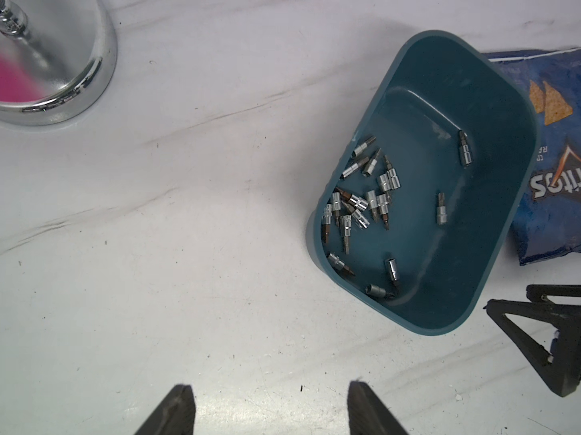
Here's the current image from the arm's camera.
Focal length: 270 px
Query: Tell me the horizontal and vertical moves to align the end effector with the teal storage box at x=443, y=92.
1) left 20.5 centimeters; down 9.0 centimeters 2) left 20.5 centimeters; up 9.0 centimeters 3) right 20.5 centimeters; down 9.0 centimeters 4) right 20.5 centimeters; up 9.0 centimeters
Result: 4
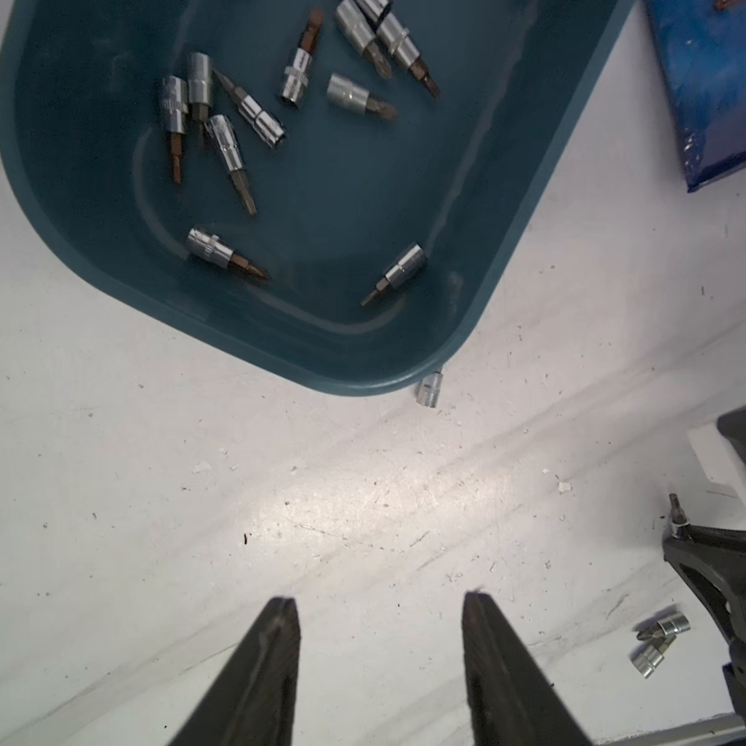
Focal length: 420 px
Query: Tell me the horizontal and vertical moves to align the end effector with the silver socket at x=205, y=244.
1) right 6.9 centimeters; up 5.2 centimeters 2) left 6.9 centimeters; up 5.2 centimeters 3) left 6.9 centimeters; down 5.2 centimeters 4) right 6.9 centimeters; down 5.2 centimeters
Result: 2
